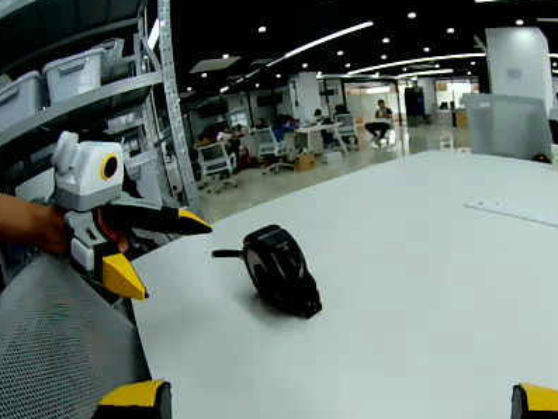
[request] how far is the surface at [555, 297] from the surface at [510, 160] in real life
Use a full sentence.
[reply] Taking depth into account, the surface at [510, 160] and the surface at [555, 297] are 30.0 in apart.
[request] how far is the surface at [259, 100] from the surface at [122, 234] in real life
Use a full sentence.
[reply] Taking depth into account, the surface at [122, 234] and the surface at [259, 100] are 216.7 in apart.
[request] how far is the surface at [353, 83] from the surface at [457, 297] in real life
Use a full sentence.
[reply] Taking depth into account, the surface at [457, 297] and the surface at [353, 83] are 210.8 in apart.
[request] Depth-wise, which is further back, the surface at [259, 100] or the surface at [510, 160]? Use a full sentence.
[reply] Of the surface at [259, 100] and the surface at [510, 160], the camera is farther from the surface at [259, 100].
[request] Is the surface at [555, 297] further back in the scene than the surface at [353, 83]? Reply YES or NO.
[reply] NO
